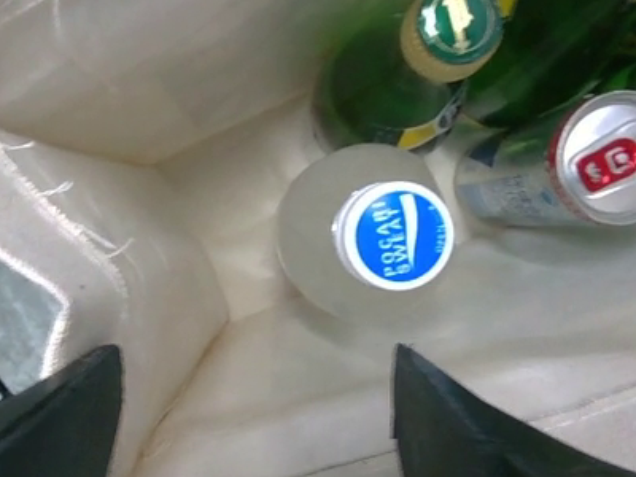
**To get the dark bottle near (573, 3) farther from the gripper, should someone slide it left or right in the camera image?**
right

**If someone looked at this image through the back of the sheet, on which side of the dark bottle near (573, 3) would they see the blue cap near (393, 231), left or right?**
right

**Rejecting the object shown lower in the frame, which of the blue cap near (393, 231) or the dark bottle near (573, 3) would be chosen?**
the dark bottle

